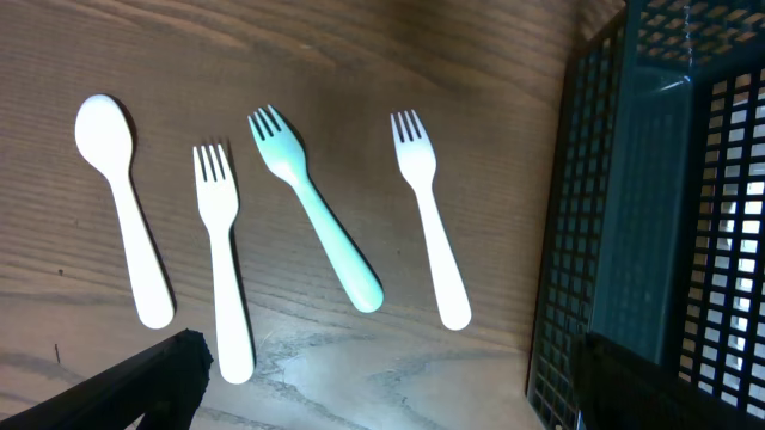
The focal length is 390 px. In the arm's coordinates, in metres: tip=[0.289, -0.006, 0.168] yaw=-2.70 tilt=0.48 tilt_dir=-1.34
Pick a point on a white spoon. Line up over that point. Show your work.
White spoon: pixel (102, 130)
Spot straight below the gripper: (357, 268)
Gap right in the picture ≈ -0.169 m
Gap up in the picture ≈ 0.091 m
Picture right, in the arm's axes = (cos(yaw), sin(yaw)) = (cos(-2.70), sin(-2.70)) = (-0.904, -0.427)
Picture up, in the arm's axes = (-sin(yaw), cos(yaw)) = (0.427, -0.904)
Move = gap right · picture right + gap up · picture up = -0.169 · (-0.904, -0.427) + 0.091 · (0.427, -0.904) = (0.192, -0.010) m
Target = tip + move = (0.289, -0.006) + (0.192, -0.010) = (0.481, -0.016) m
Distance to move = √(0.192² + (-0.010)²) = 0.192 m
Lined up already (within 0.02 m)? 0.192 ≥ 0.02, so no
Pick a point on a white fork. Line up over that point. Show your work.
White fork: pixel (216, 196)
Spot straight below the gripper: (357, 268)
Gap right in the picture ≈ -0.094 m
Gap up in the picture ≈ 0.049 m
Picture right, in the arm's axes = (cos(yaw), sin(yaw)) = (cos(-2.70), sin(-2.70)) = (-0.904, -0.427)
Picture up, in the arm's axes = (-sin(yaw), cos(yaw)) = (0.427, -0.904)
Move = gap right · picture right + gap up · picture up = -0.094 · (-0.904, -0.427) + 0.049 · (0.427, -0.904) = (0.106, -0.004) m
Target = tip + move = (0.289, -0.006) + (0.106, -0.004) = (0.395, -0.010) m
Distance to move = √(0.106² + (-0.004)²) = 0.106 m
Lined up already (within 0.02 m)? 0.106 ≥ 0.02, so no
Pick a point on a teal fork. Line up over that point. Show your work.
Teal fork: pixel (280, 148)
Spot straight below the gripper: (357, 268)
Gap right in the picture ≈ -0.051 m
Gap up in the picture ≈ 0.081 m
Picture right, in the arm's axes = (cos(yaw), sin(yaw)) = (cos(-2.70), sin(-2.70)) = (-0.904, -0.427)
Picture up, in the arm's axes = (-sin(yaw), cos(yaw)) = (0.427, -0.904)
Move = gap right · picture right + gap up · picture up = -0.051 · (-0.904, -0.427) + 0.081 · (0.427, -0.904) = (0.081, -0.051) m
Target = tip + move = (0.289, -0.006) + (0.081, -0.051) = (0.370, -0.057) m
Distance to move = √(0.081² + (-0.051)²) = 0.096 m
Lined up already (within 0.02 m)? 0.096 ≥ 0.02, so no
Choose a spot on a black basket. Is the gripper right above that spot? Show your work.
Black basket: pixel (652, 274)
Spot straight below the gripper: (357, 268)
Gap right in the picture ≈ 0.221 m
Gap up in the picture ≈ -0.005 m
Picture right, in the arm's axes = (cos(yaw), sin(yaw)) = (cos(-2.70), sin(-2.70)) = (-0.904, -0.427)
Picture up, in the arm's axes = (-sin(yaw), cos(yaw)) = (0.427, -0.904)
Move = gap right · picture right + gap up · picture up = 0.221 · (-0.904, -0.427) + (-0.005) · (0.427, -0.904) = (-0.202, -0.090) m
Target = tip + move = (0.289, -0.006) + (-0.202, -0.090) = (0.087, -0.096) m
Distance to move = √((-0.202)² + (-0.090)²) = 0.221 m
Lined up (within 0.02 m)? 0.221 ≥ 0.02, so no
